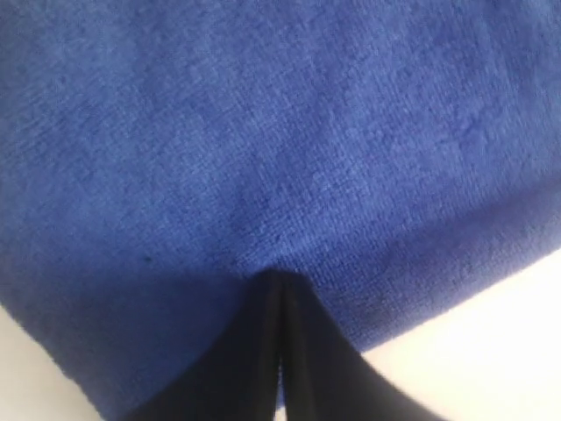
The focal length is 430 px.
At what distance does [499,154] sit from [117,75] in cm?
10.1

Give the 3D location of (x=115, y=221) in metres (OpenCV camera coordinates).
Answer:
(-0.041, 0.007, 0.108)

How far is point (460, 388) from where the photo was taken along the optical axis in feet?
0.469

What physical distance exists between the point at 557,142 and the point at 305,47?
0.243 ft

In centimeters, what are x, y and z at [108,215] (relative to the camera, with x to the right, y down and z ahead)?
(-4.2, 0.5, 10.7)

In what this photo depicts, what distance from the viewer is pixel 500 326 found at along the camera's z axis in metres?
0.138

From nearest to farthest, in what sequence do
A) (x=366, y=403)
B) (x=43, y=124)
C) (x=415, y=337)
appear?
(x=366, y=403)
(x=43, y=124)
(x=415, y=337)

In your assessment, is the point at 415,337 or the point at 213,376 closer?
the point at 213,376

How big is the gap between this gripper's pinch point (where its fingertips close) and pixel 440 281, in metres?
0.046

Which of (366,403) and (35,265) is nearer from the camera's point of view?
(366,403)

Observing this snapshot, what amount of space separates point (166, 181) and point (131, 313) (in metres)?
0.036

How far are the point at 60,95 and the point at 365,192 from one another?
78 mm

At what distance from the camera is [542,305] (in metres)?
0.139

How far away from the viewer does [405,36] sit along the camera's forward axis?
4.35 inches

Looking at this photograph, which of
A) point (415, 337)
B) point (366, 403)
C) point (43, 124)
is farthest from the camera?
point (415, 337)

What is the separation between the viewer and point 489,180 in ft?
0.393

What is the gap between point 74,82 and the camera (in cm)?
10.0

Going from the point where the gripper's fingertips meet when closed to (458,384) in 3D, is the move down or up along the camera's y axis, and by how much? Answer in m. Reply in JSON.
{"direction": "down", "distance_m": 0.030}

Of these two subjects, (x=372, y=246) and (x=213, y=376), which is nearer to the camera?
(x=213, y=376)

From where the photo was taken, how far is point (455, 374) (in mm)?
140

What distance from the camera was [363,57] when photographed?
0.109m

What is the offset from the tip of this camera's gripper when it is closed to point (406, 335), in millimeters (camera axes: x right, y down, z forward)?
(39, 11, 12)

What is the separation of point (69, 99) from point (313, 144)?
0.059 m

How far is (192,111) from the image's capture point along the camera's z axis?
0.106 meters

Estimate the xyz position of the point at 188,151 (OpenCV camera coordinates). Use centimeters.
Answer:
(-2.3, -1.1, 10.8)

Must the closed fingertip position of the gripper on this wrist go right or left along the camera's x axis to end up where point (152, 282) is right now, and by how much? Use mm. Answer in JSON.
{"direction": "left", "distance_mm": 32}

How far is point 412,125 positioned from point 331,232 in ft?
0.116
